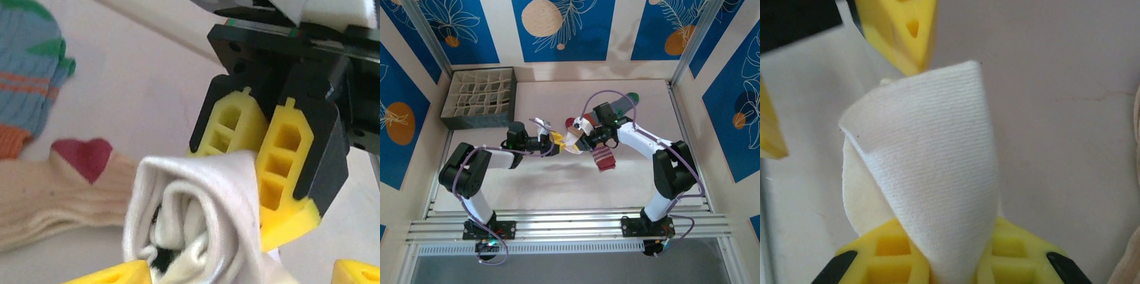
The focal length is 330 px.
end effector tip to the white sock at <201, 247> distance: 0.6in
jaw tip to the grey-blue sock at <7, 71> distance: 13.8in
